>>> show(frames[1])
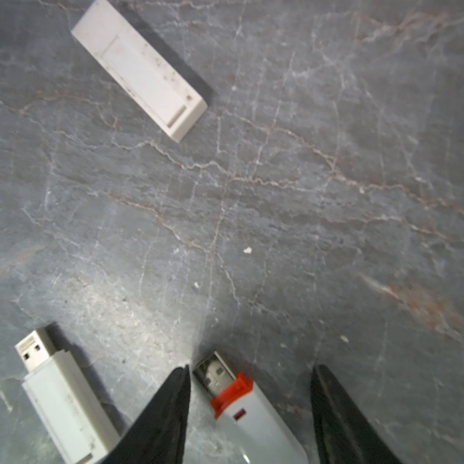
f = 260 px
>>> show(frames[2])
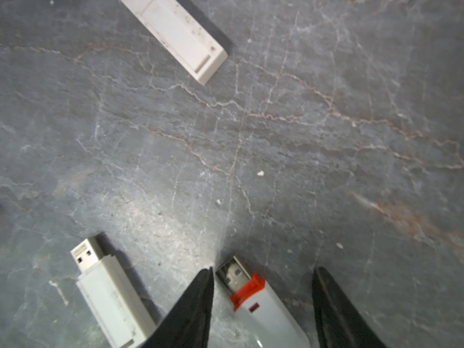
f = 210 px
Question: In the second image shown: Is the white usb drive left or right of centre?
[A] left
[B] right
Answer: A

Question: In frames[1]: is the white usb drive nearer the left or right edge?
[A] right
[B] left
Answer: B

